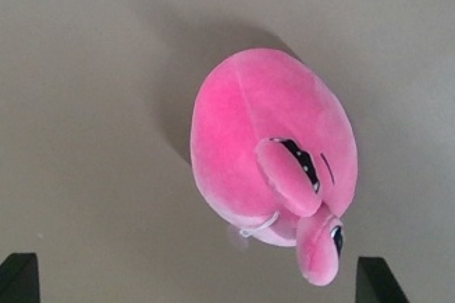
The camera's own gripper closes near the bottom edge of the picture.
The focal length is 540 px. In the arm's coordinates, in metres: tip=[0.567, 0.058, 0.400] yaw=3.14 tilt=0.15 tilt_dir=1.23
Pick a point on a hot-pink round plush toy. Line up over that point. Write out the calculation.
Hot-pink round plush toy: pixel (273, 139)
Spot straight below the gripper: (238, 73)
Error right in the image ≈ 0.029 m
Error up in the image ≈ -0.036 m
Image right, in the arm's axes = (cos(yaw), sin(yaw)) = (cos(3.14), sin(3.14)) = (-1.000, 0.002)
Image up, in the arm's axes = (-sin(yaw), cos(yaw)) = (-0.002, -1.000)
Move = error right × image right + error up × image up = 0.029 × (-1.000, 0.002) + (-0.036) × (-0.002, -1.000) = (-0.029, 0.036) m
Goal = tip + move = (0.567, 0.058) + (-0.029, 0.036) = (0.538, 0.094) m
Length of the move = √((-0.029)² + 0.036²) = 0.046 m
Already lined up (within 0.02 m)? 0.046 ≥ 0.02, so no
